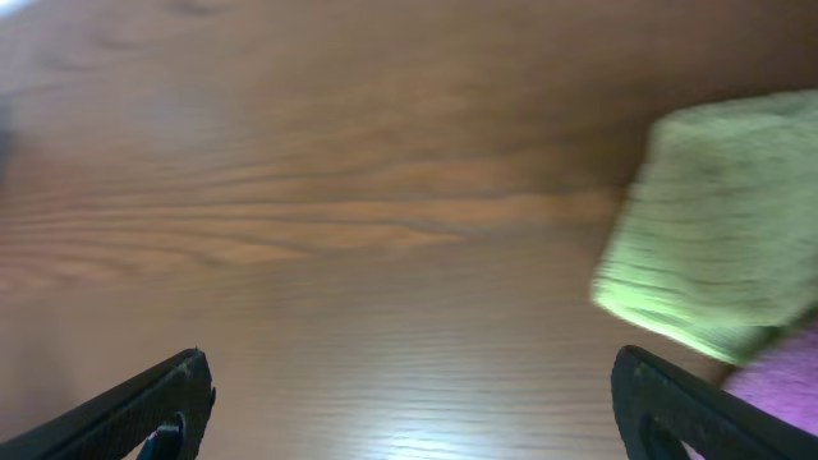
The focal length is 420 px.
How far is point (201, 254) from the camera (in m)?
0.31
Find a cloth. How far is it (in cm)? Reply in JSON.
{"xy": [708, 268], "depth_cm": 18.2}
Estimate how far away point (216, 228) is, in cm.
31.2
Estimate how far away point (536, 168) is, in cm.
22.9
